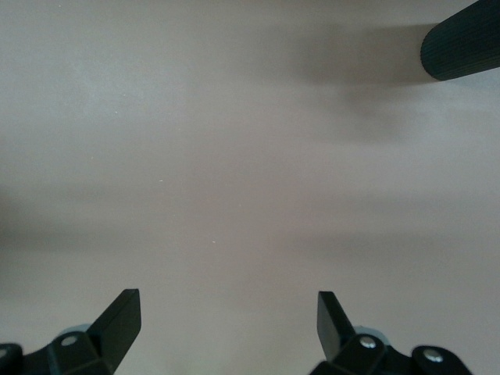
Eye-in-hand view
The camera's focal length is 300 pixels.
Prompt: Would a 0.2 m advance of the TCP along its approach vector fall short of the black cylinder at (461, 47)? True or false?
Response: True.

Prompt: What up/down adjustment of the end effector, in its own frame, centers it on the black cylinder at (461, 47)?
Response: Up 0.219 m.

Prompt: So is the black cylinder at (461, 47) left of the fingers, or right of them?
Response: Right.

